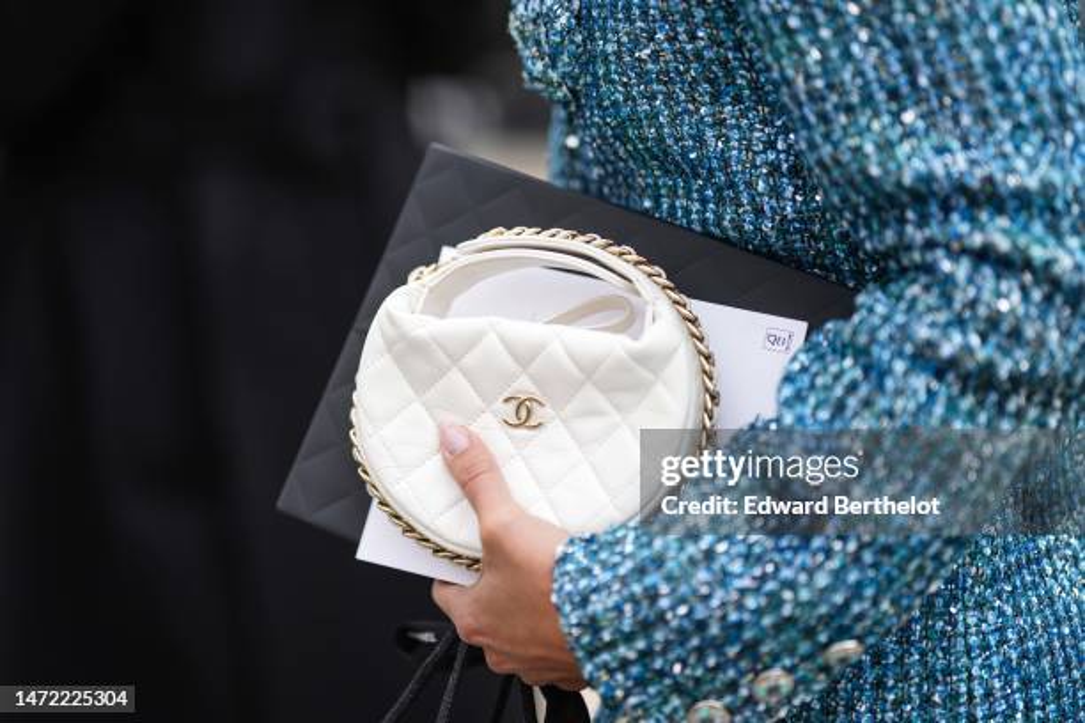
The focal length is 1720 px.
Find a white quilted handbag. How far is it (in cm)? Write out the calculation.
Pixel: (525, 390)
Opposite edges: (351, 443), (702, 334)
Size in pixels = sqrt((702 - 351)^2 + (443 - 334)^2) = 368 px
Real size ≈ 18.2 cm
Distance = focal length * real size / size in pixels = 1720 * 18.2 / 368 = 85.1 cm
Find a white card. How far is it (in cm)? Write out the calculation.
Pixel: (559, 293)
Opposite edges: (371, 505), (803, 321)
Size in pixels = sqrt((803 - 371)^2 + (505 - 321)^2) = 470 px
Real size ≈ 24.2 cm
Distance = focal length * real size / size in pixels = 1720 * 24.2 / 470 = 88.6 cm
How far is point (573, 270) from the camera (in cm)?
89.9
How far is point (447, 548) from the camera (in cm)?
86.9
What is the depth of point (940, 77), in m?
0.706
